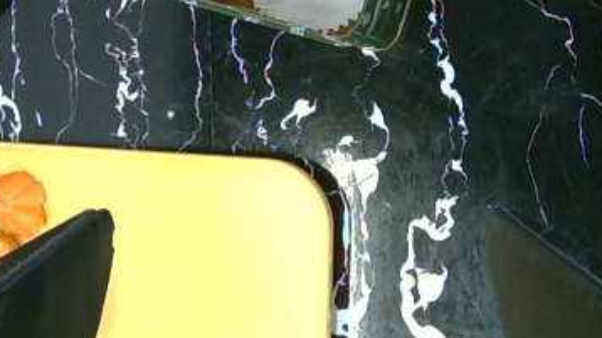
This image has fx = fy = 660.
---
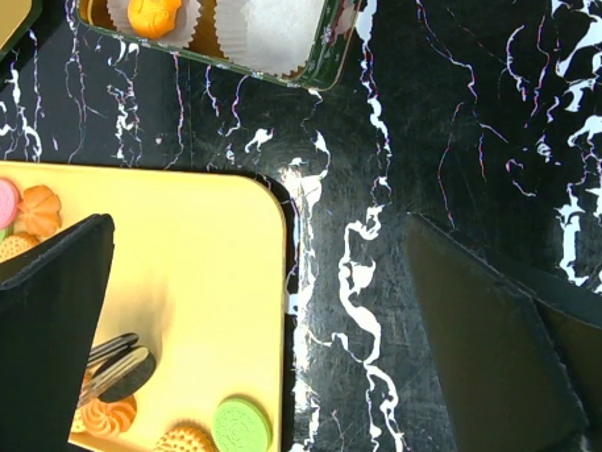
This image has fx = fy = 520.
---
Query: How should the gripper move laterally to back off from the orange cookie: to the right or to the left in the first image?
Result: Right.
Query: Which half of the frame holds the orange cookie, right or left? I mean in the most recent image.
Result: Left.
